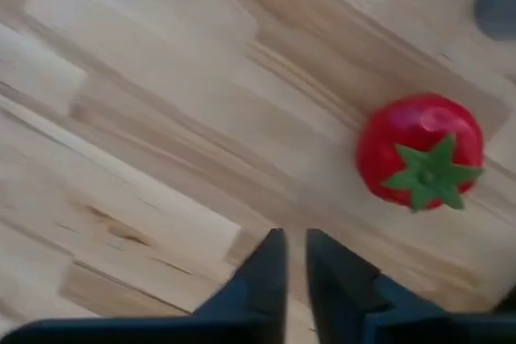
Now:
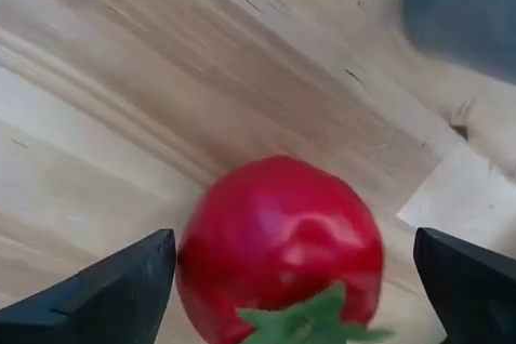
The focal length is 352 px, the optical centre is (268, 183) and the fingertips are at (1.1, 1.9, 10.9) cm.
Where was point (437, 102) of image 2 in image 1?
[506, 70]
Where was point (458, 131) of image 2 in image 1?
out of view
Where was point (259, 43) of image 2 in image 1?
[385, 39]
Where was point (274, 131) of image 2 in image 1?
[394, 91]
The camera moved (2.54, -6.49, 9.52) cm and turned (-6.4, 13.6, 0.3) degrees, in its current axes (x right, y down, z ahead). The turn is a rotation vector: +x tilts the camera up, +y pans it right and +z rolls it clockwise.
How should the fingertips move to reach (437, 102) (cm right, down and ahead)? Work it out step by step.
Match in image 1: (506, 70)
Lens distortion: small
Without the rotation = (506, 70) rotated by (6.4, -13.6, -0.3) degrees = (405, 40)
Parallax in y = 40 - 102 = -62 px
Pixels from centre = 40 - 183 = -143 px
Depth = (focal length · move down - pixels from centre · move ahead) / parallax = (352 · (-6.49) - (-143) · 9.52) / (-62) = (-2284.48 - (-1361.36)) / (-62) = -923.12 / (-62) = 14.9 cm
Right of the camera = (x - centre x) · depth / focal length = (437 - 268) · 14.9 / 352 = 7.2 cm
Down from the camera = (y - centre y) · depth / focal length = (102 - 183) · 14.9 / 352 = -3.4 cm
Offset = (right, down, depth) - fingertips = (7.2, -3.4, 14.9) - (1.1, 1.9, 10.9) = (6.1, -5.3, 4.0) cm
Between the fingers? no
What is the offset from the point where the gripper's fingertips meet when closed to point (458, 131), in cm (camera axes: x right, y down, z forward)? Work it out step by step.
Match in image 1: out of view, so can't triangulate
Estimated depth ≈ 15.3 cm
Right of the camera = (x - centre x) · depth / focal length = (458 - 268) · 15.3 / 352 = 8.3 cm
Down from the camera = (y - centre y) · depth / focal length = (131 - 183) · 15.3 / 352 = -2.3 cm
Offset = (right, down, depth) - fingertips = (8.3, -2.3, 15.3) - (1.1, 1.9, 10.9) = (7.2, -4.2, 4.4) cm
Between the fingers? no
